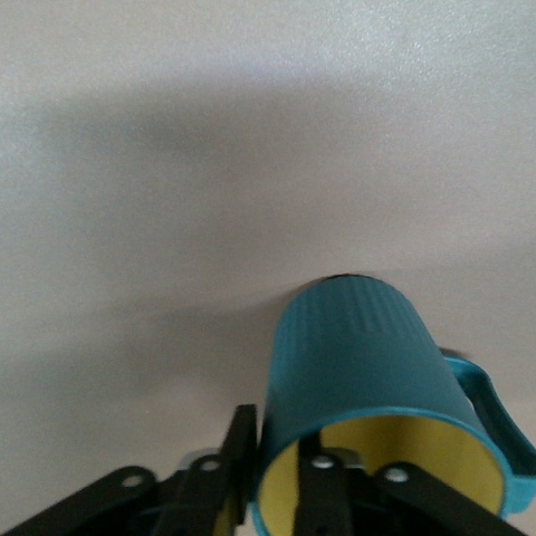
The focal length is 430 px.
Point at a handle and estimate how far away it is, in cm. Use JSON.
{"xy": [526, 463], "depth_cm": 16.4}
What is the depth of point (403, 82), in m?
0.168
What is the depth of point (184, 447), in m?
0.249
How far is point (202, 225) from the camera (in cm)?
19.3
